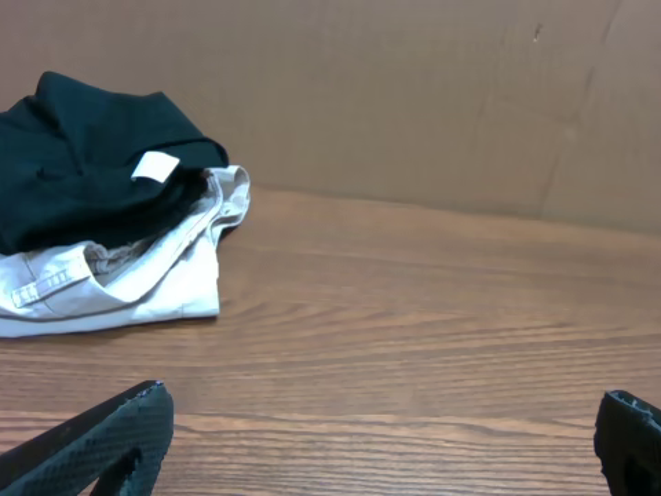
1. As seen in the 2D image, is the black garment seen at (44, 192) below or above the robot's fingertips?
above
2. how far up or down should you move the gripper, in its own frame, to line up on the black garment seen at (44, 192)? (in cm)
2.1cm down
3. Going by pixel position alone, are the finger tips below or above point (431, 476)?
above
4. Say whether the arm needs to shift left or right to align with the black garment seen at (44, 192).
left
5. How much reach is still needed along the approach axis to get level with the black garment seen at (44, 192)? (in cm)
around 20.2cm
